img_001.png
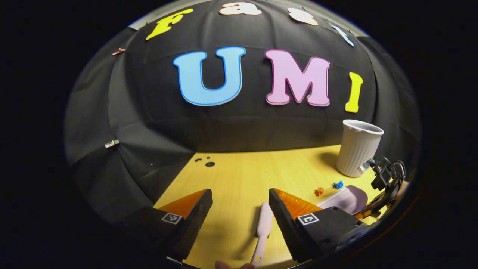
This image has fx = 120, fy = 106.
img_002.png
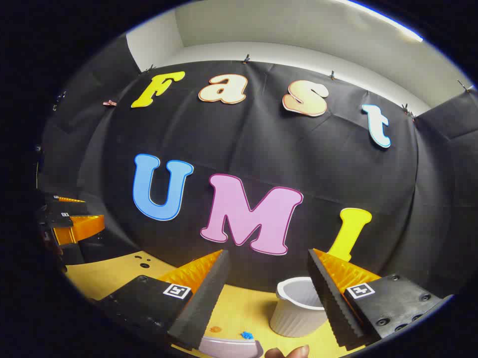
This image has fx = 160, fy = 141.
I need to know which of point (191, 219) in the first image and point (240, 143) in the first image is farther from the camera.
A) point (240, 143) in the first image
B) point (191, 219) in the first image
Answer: A
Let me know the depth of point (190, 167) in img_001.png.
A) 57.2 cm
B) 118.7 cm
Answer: A
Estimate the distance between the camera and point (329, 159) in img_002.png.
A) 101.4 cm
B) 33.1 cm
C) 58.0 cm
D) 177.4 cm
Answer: C
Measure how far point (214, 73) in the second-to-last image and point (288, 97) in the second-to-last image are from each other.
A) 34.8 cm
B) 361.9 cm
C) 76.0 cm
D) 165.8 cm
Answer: A
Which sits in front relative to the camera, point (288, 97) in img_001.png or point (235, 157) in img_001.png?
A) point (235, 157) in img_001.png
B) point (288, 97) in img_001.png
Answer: B
